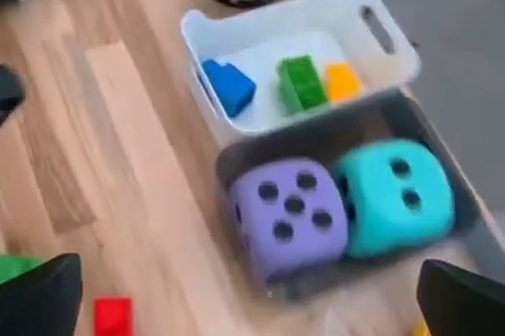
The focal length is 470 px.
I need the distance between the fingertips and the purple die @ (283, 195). 25.8 centimetres
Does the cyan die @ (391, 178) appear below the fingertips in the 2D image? no
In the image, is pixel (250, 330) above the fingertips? no
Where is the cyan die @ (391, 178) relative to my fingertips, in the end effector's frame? 13.6 centimetres to the right, 6.2 centimetres down, 26.1 centimetres forward
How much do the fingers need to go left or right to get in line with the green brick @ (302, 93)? 7.7 centimetres to the right
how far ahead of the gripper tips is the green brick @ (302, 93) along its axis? 35.5 centimetres
